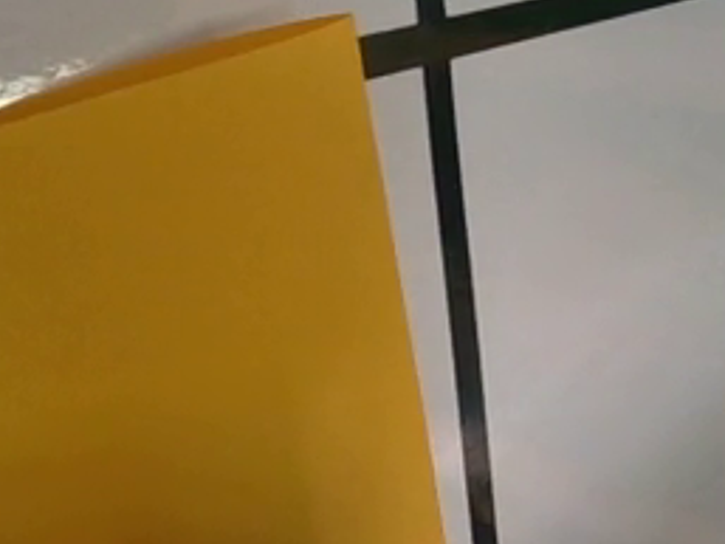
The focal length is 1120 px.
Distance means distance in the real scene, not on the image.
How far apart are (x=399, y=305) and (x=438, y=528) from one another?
2.4 centimetres

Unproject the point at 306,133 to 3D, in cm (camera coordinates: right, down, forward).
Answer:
(-0.5, -1.1, 9.3)

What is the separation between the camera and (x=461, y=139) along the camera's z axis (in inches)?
4.37

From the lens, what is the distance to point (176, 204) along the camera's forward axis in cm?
8.5

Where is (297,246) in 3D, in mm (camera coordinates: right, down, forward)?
(-6, -2, 93)

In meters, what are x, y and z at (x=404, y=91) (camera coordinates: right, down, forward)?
(0.004, -0.017, 0.105)

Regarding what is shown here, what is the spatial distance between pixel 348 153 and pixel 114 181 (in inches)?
0.89

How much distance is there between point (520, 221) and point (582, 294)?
1.4 centimetres

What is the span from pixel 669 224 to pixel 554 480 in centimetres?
3.4

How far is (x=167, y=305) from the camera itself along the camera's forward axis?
0.09 meters

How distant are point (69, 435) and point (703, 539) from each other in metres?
0.10

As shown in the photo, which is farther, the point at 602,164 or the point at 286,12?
the point at 602,164

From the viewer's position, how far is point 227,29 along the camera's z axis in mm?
91

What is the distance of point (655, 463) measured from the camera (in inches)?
5.63

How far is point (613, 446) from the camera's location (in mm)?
136

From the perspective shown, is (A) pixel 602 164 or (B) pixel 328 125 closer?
(B) pixel 328 125

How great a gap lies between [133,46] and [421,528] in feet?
0.18

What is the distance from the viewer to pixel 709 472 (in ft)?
0.50

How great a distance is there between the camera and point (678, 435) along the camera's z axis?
5.74 inches

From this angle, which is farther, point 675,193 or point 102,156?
point 675,193

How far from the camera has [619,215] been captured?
0.430ft
